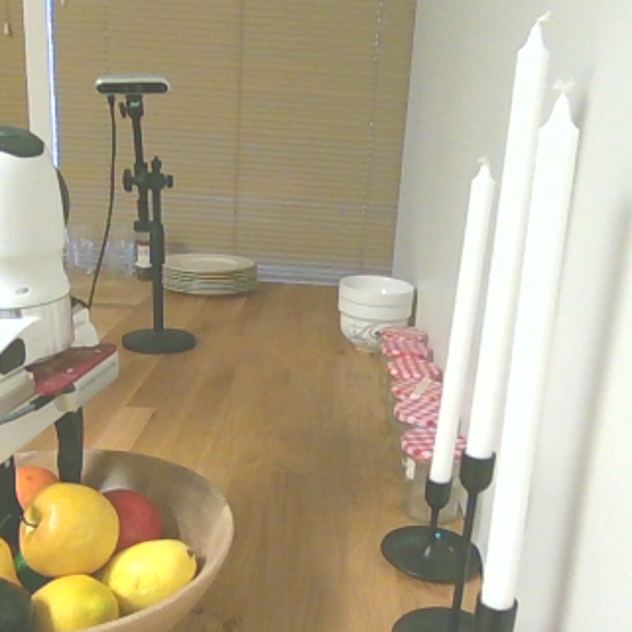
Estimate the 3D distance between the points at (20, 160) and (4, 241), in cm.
6.1
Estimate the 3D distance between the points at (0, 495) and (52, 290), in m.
0.182
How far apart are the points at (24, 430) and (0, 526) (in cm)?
9.7
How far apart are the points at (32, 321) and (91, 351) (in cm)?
12.7
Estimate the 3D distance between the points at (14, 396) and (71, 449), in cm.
11.9
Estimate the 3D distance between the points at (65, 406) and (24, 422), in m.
0.061
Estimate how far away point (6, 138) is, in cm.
57.2
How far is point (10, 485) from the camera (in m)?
0.653
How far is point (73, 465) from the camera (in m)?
0.745
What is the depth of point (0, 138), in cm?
57.0
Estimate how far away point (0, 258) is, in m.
0.586
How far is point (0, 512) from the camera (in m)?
0.667
